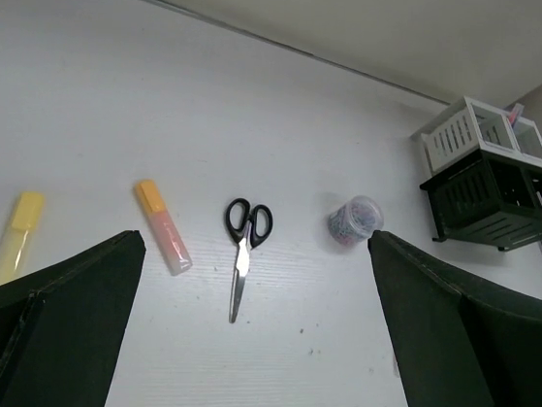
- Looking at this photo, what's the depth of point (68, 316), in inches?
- About 3.8 in from the camera.
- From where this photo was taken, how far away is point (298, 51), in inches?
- The camera is 27.9 in from point (298, 51).
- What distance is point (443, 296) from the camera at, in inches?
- 3.5 in from the camera.
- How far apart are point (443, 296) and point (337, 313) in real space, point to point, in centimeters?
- Roughly 43.2 cm.
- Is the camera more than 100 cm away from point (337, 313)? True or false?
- False
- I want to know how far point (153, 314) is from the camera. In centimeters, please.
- I'd estimate 40.4 cm.
